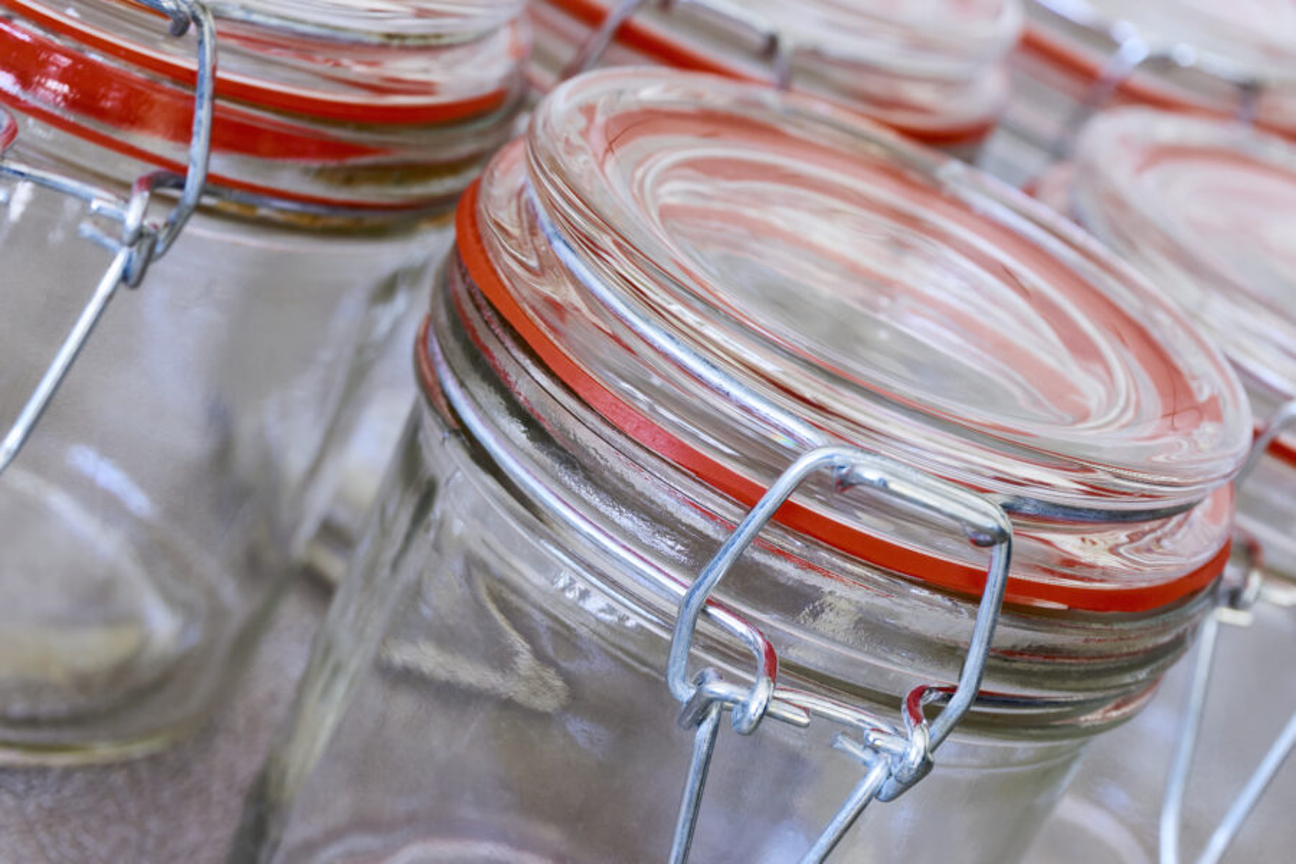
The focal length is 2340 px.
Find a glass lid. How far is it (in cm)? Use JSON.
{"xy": [850, 334], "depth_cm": 24.5}
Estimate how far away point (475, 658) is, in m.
0.245
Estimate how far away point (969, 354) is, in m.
0.254
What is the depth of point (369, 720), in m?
0.257
